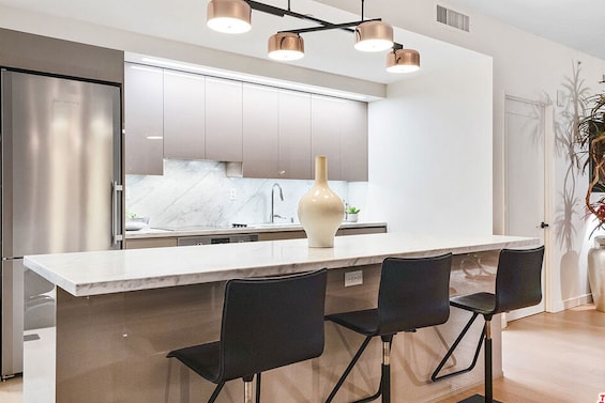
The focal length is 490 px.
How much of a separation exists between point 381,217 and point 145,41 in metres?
3.16

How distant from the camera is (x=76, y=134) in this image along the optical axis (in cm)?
362

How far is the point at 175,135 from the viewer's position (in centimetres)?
442

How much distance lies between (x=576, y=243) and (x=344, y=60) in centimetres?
352

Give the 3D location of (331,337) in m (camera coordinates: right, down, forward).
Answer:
(0.15, 0.70, 2.54)

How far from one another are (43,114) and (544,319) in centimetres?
500

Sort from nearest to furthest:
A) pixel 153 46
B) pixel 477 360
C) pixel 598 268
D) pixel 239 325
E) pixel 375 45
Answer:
pixel 239 325 < pixel 375 45 < pixel 477 360 < pixel 153 46 < pixel 598 268

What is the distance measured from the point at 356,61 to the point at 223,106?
4.43 feet

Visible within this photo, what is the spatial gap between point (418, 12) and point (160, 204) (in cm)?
287

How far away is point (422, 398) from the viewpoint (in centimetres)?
298

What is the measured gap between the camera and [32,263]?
1.96 meters

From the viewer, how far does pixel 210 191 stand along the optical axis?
5038mm

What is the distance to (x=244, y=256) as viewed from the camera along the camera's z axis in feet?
7.35

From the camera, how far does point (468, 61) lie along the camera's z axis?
4.62m

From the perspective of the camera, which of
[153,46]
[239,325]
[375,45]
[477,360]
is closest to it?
[239,325]

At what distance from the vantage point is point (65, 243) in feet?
11.8

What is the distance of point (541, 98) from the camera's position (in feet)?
17.2

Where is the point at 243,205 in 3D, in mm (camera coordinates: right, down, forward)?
(-634, 46, 5291)

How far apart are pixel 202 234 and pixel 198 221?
2.48 feet

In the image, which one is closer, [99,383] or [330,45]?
[99,383]

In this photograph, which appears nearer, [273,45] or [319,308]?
[319,308]

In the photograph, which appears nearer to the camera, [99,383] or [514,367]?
[99,383]

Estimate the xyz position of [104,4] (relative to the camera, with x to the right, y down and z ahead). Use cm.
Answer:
(-135, -134, 336)
